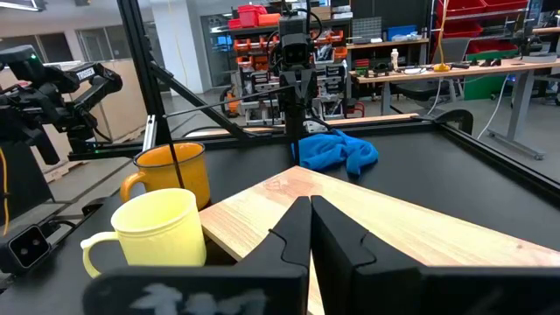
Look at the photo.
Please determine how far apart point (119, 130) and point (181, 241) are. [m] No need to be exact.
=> 3.4
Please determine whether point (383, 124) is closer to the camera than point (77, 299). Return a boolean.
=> false
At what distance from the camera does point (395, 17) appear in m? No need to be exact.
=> 3.6
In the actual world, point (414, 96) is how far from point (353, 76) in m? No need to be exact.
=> 1.0
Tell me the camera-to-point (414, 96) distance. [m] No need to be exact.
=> 2.8
